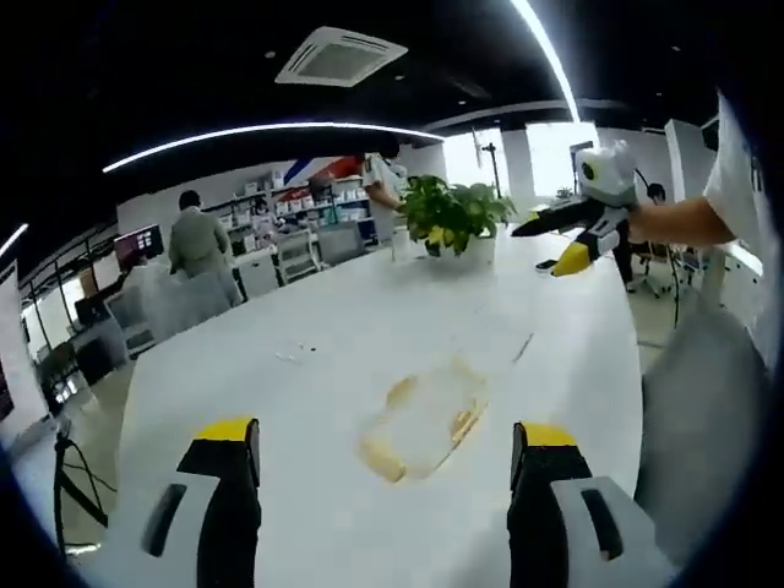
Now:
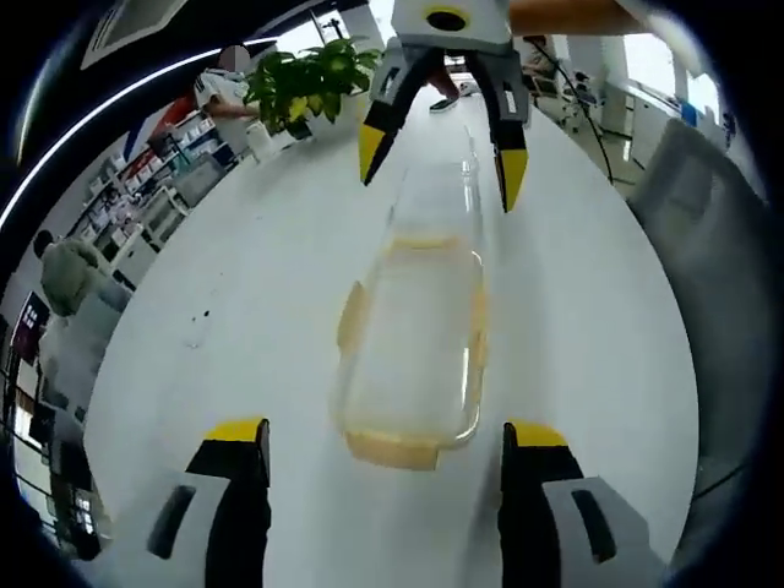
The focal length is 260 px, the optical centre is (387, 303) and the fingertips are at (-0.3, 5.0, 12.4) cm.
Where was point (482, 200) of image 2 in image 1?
[522, 357]
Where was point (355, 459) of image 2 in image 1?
[366, 468]
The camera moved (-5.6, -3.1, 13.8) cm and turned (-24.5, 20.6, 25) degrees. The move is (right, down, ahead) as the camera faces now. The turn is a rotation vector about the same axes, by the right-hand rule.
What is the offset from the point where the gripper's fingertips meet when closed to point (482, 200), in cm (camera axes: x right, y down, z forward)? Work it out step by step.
Same point in image 1: (522, 357)
Lens distortion: too large to triangulate
Depth ≈ 28.5 cm
Right of the camera ≈ 11.6 cm
Down from the camera ≈ -12.6 cm
Offset = (right, down, depth) − fingertips = (11.6, -12.6, 28.5) − (-0.3, 5.0, 12.4) = (11.9, -17.6, 16.1) cm
If I closed now, would that point be between the fingertips? no
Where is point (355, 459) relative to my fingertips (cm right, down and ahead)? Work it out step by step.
Same point in image 1: (366, 468)
Lens distortion: large, but it has little effect on this depth
Corrected for the turn = (366, 468) rotated by (24.5, -20.6, -25) degrees = (322, 359)
Disparity in y = 359 − 459 = -100 px
Pixels from centre = 359 − 303 = 56 px
Depth = (focal length × move down − pixels from centre × move ahead) / disparity = (260 × (-3.1) − 56 × 13.8) / (-100) = (-806 − 772.8) / (-100) = -1578.8 / (-100) = 15.8 cm
Right of the camera ≈ -2.2 cm
Down from the camera ≈ 11.1 cm
Offset = (right, down, depth) − fingertips = (-2.2, 11.1, 15.8) − (-0.3, 5.0, 12.4) = (-1.9, 6.1, 3.4) cm
If I closed now, would that point be between the fingertips? no
